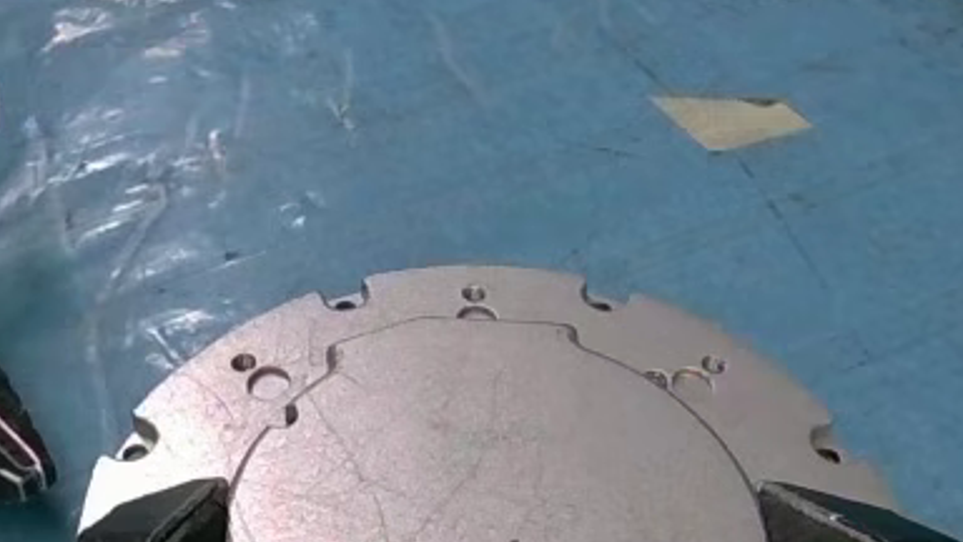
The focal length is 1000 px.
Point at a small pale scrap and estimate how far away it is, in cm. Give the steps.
Position in the image: (718, 121)
Edges: (675, 122), (810, 126)
Span in pixels = sqrt((810 - 675)^2 + (126 - 122)^2) = 135 px
Physical span ≈ 3.0 cm
Distance = focal length * physical span / span in pixels = 1000 * 3.0 / 135 = 22.2 cm
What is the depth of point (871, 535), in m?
0.082
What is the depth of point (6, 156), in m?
0.263
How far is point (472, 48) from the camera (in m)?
0.271
